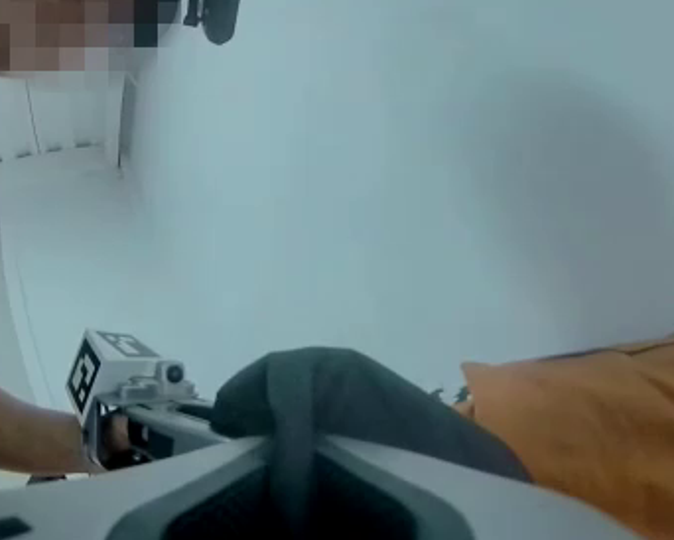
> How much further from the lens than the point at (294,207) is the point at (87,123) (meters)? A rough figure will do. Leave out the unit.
0.8
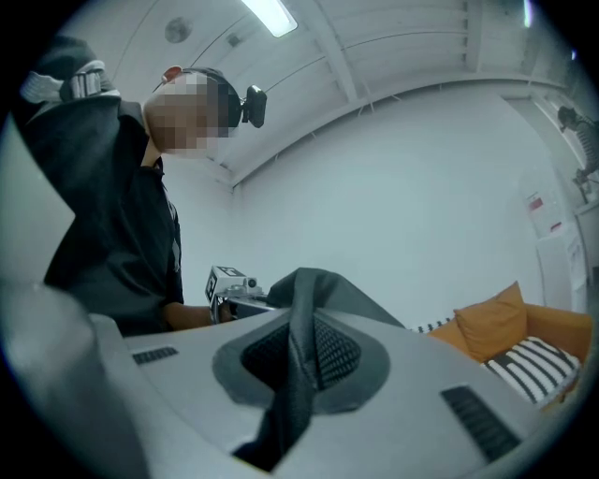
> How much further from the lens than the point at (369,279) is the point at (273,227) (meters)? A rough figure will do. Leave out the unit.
0.5
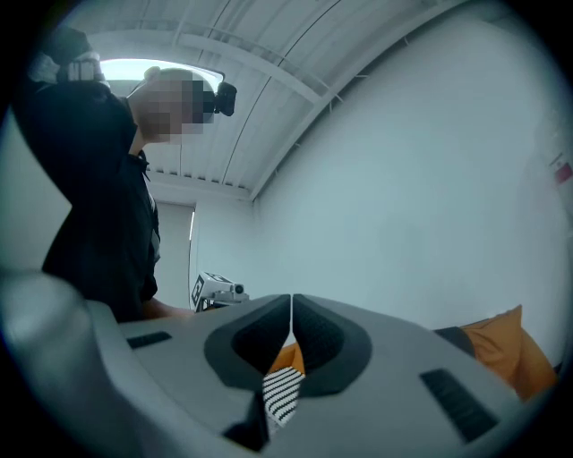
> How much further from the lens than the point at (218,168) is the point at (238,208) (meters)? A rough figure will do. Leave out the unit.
0.4
